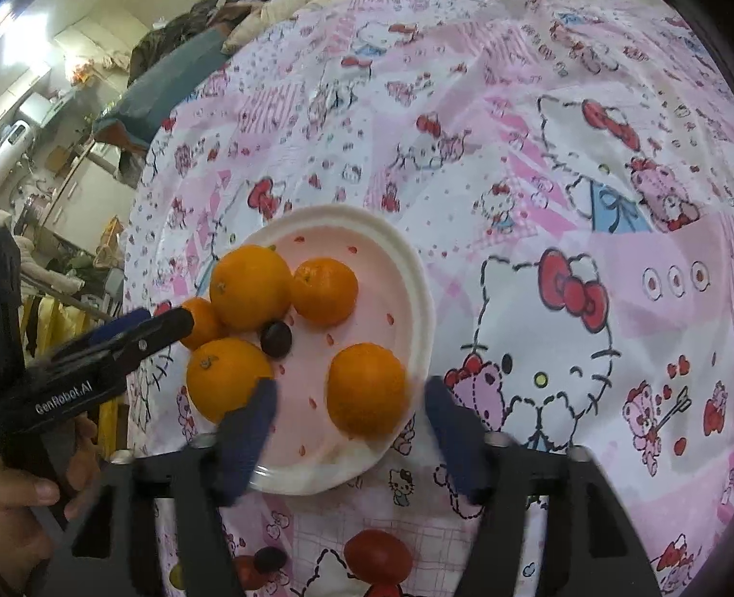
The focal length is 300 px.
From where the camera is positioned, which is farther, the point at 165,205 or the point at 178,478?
the point at 165,205

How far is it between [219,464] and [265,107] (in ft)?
1.37

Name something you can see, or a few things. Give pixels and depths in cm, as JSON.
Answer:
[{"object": "white plate", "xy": [421, 295], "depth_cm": 15.1}, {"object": "mandarin", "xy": [366, 390], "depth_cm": 10.1}]

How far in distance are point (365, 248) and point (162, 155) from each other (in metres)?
0.37

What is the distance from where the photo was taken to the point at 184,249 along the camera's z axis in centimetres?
28.1

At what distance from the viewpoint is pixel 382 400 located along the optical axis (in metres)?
0.10

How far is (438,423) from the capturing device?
0.09 metres

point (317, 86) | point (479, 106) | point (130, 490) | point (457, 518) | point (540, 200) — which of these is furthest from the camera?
point (317, 86)

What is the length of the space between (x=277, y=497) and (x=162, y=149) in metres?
0.46

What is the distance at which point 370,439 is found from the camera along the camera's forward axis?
0.442 feet

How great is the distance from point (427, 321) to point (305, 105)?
0.32m

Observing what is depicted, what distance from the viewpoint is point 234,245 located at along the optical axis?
256 millimetres

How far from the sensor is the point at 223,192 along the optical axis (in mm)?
301

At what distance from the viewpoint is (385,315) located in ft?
0.59

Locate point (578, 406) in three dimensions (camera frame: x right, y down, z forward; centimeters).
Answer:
(10.1, 5.0, 10.8)

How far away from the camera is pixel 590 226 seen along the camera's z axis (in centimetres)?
13.0

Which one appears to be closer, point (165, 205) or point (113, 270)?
point (165, 205)

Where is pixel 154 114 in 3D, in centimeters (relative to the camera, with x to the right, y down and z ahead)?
(-33.1, -29.8, 31.1)
